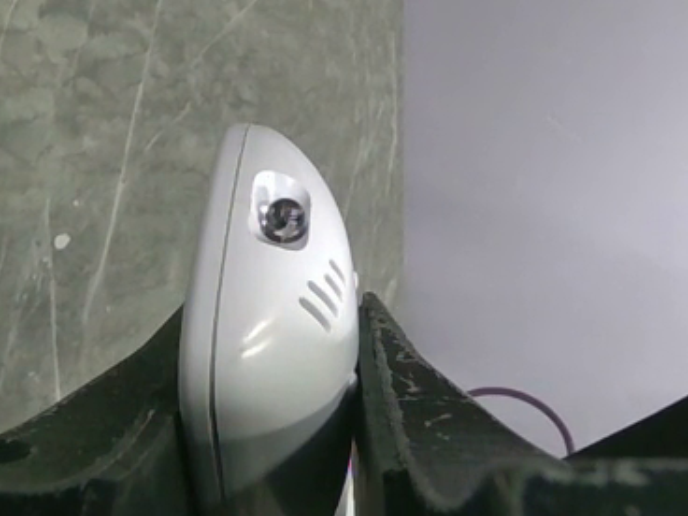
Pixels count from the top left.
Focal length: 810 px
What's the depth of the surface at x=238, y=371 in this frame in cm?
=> 9.5
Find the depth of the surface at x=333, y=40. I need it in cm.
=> 56.0
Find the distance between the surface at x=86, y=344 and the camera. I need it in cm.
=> 29.4
